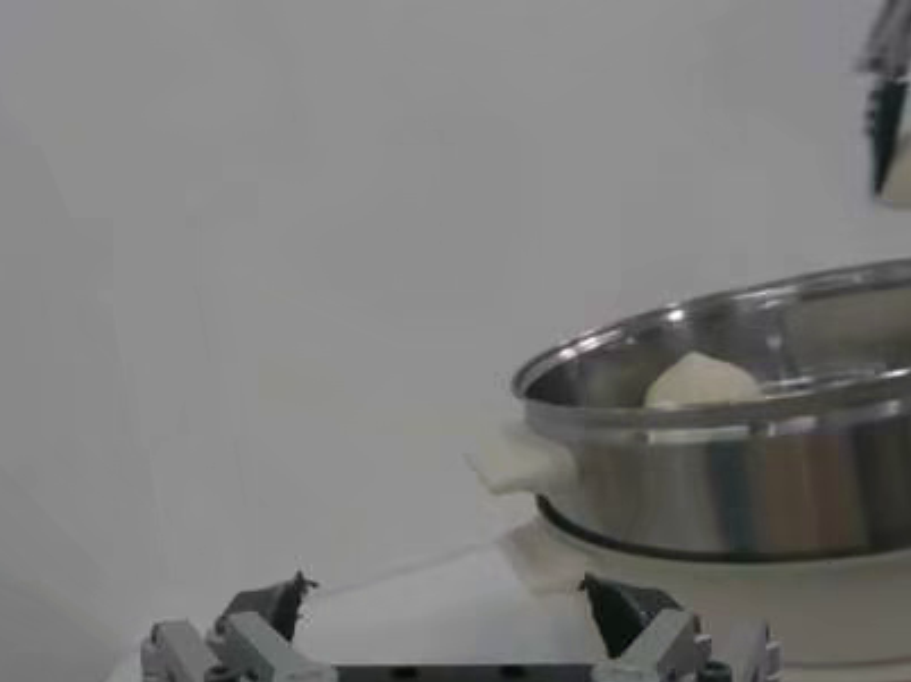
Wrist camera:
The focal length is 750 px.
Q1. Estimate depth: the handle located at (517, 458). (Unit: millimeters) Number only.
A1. 365

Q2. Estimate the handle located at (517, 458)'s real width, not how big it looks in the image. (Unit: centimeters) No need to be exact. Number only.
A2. 4

